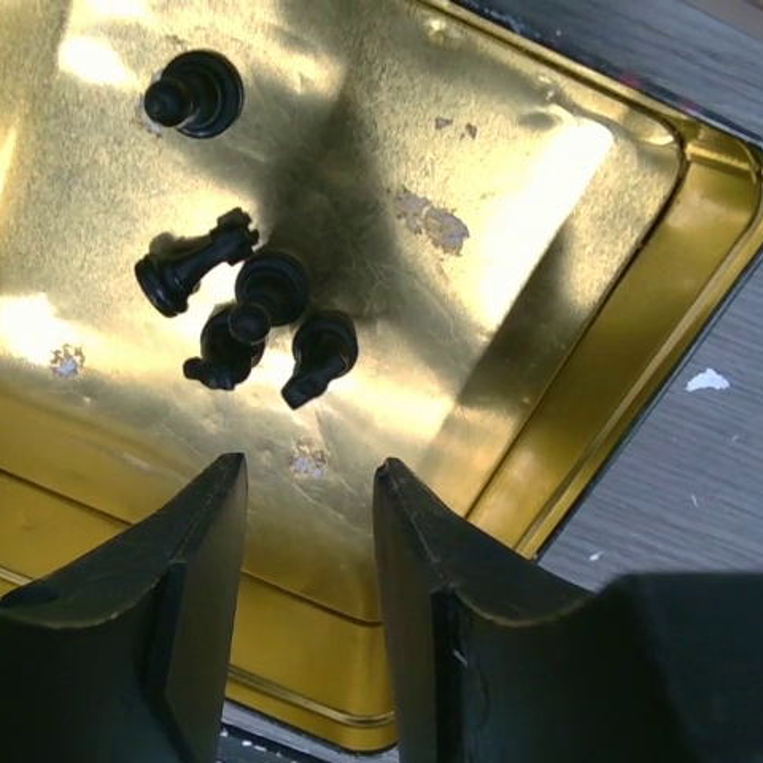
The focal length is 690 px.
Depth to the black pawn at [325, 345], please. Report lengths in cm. Somewhere near 18 centimeters.
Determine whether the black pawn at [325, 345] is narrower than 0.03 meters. yep
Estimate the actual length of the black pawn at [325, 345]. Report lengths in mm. Approximately 23 millimeters.
